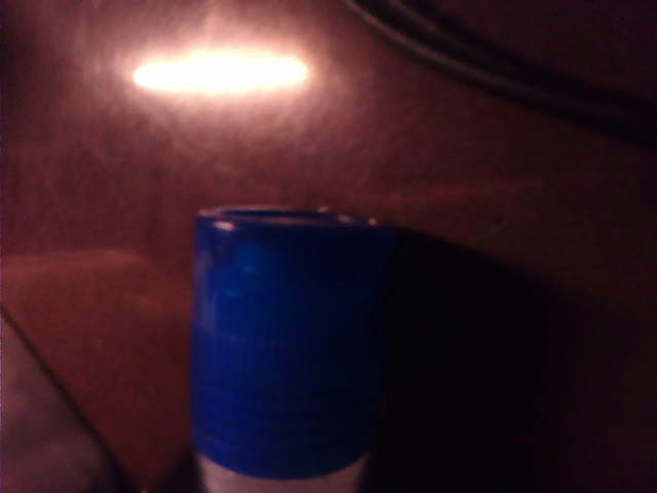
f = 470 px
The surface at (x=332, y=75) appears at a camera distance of 101 mm.
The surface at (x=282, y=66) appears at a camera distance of 107 mm.
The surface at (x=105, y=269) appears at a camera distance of 147 mm.
